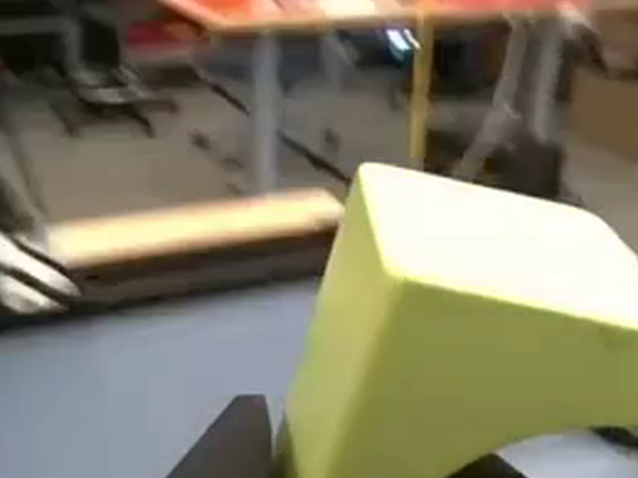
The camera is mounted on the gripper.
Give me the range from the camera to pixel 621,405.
I'd estimate 7.4 cm.
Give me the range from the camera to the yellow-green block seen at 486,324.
I'd estimate 7.0 cm.
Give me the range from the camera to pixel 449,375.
I'd estimate 7.2 cm.
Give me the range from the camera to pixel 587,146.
I'd estimate 345.7 cm.
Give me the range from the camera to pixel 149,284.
I'd estimate 61.1 cm.
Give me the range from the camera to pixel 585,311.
I'd estimate 7.0 cm.
